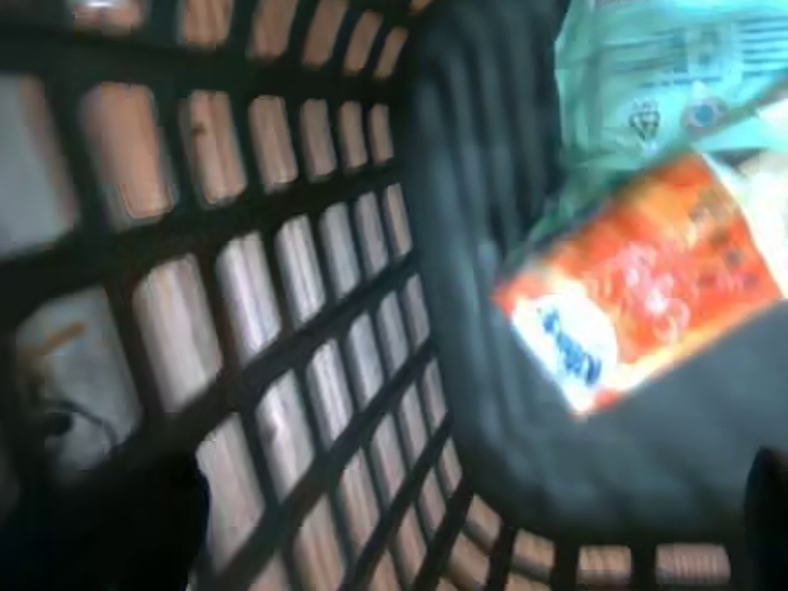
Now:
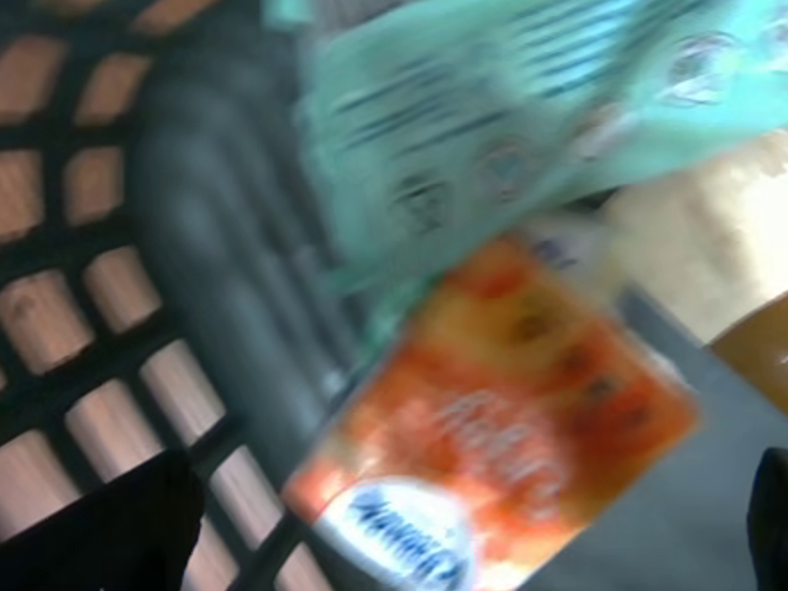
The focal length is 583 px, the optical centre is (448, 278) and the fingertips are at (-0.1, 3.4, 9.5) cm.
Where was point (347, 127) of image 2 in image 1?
[609, 60]
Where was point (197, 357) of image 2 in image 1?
[404, 201]
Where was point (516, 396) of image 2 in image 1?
[673, 255]
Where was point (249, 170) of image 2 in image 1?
[481, 76]
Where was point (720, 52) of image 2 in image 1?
out of view
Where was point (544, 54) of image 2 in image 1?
[752, 49]
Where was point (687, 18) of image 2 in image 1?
out of view
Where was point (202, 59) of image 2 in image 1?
out of view
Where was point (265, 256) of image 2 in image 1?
[470, 144]
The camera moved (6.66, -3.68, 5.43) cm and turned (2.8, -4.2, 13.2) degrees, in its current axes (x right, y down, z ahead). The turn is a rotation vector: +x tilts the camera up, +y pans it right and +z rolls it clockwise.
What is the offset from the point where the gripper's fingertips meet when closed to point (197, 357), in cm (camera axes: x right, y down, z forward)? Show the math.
In image 1: (404, 201)
Lens distortion: small
Corrected for the turn = (404, 201) rotated by (-2.8, 4.2, -13.2) degrees = (434, 237)
Disparity in x = 434 - 197 = 237 px
Pixels from centre = 434 - 448 = -14 px
Depth = (focal length * move right - pixels from centre * move ahead) / disparity = (583 * 6.66 - (-14) * 5.43) / 237 = (3882.78 - (-76.02)) / 237 = 3958.8 / 237 = 16.7 cm
Right of the camera = (x - centre x) * depth / focal length = (197 - 448) * 16.7 / 583 = -7.2 cm
Down from the camera = (y - centre y) * depth / focal length = (357 - 278) * 16.7 / 583 = 2.3 cm
Offset = (right, down, depth) - fingertips = (-7.2, 2.3, 16.7) - (-0.1, 3.4, 9.5) = (-7.1, -1.1, 7.2) cm
Is that point where the fingertips would close? no
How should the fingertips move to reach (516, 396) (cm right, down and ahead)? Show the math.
In image 1: (673, 255)
Lens distortion: small
Corrected for the turn = (673, 255) rotated by (-2.8, 4.2, -13.2) degrees = (714, 226)
Disparity in x = 714 - 516 = 198 px
Pixels from centre = 714 - 448 = 266 px
Depth = (focal length * move right - pixels from centre * move ahead) / disparity = (583 * 6.66 - 266 * 5.43) / 198 = (3882.78 - 1444.38) / 198 = 2438.4 / 198 = 12.3 cm
Right of the camera = (x - centre x) * depth / focal length = (516 - 448) * 12.3 / 583 = 1.4 cm
Down from the camera = (y - centre y) * depth / focal length = (396 - 278) * 12.3 / 583 = 2.5 cm
Offset = (right, down, depth) - fingertips = (1.4, 2.5, 12.3) - (-0.1, 3.4, 9.5) = (1.5, -0.9, 2.8) cm
Is that point where the fingertips would close? no
